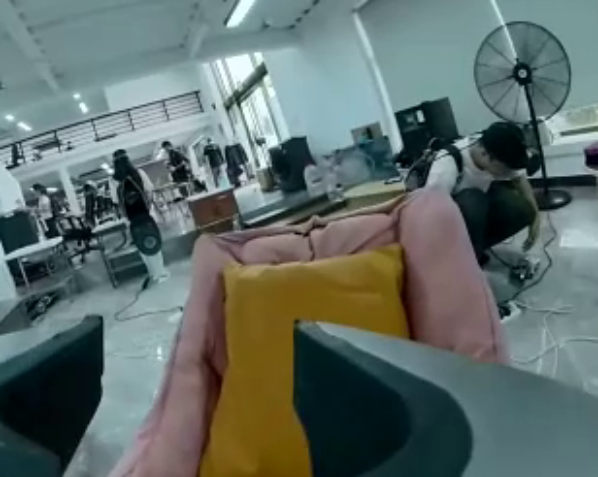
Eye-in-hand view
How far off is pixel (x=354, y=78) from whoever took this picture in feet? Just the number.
12.9
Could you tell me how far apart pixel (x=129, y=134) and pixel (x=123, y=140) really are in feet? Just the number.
0.5
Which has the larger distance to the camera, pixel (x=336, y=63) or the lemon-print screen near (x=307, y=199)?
No lemon-print screen visible
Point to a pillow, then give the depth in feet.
(x=313, y=305), 1.9 feet
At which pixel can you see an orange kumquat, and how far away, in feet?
Not in this picture
